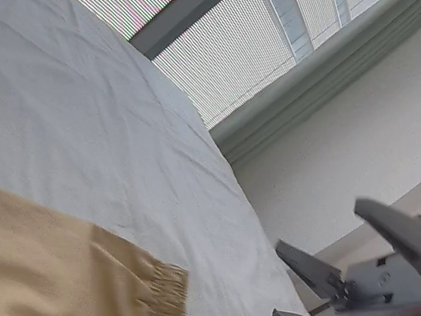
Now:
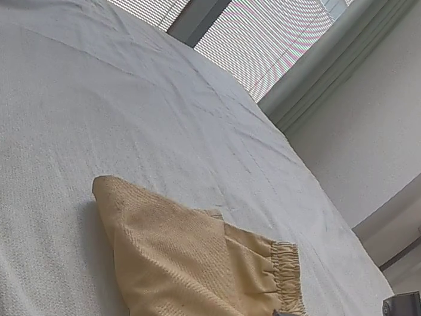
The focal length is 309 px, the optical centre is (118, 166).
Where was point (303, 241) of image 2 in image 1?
[224, 280]
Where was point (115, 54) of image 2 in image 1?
[47, 38]
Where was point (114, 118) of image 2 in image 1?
[9, 99]
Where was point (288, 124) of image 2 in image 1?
[237, 156]
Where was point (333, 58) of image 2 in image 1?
[291, 98]
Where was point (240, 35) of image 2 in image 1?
[201, 58]
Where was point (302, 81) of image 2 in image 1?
[256, 115]
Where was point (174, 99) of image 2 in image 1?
[104, 99]
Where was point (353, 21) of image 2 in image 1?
[318, 64]
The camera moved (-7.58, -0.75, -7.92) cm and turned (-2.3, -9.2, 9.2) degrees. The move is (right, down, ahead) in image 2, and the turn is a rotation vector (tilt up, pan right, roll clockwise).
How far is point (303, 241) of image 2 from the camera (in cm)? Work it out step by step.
Same point in image 1: (224, 280)
Lens distortion: too large to triangulate
Depth by eye ~ 52.7 cm
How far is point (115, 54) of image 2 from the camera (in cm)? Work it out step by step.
Same point in image 1: (47, 38)
Lens distortion: too large to triangulate
Depth by eye ~ 63.3 cm
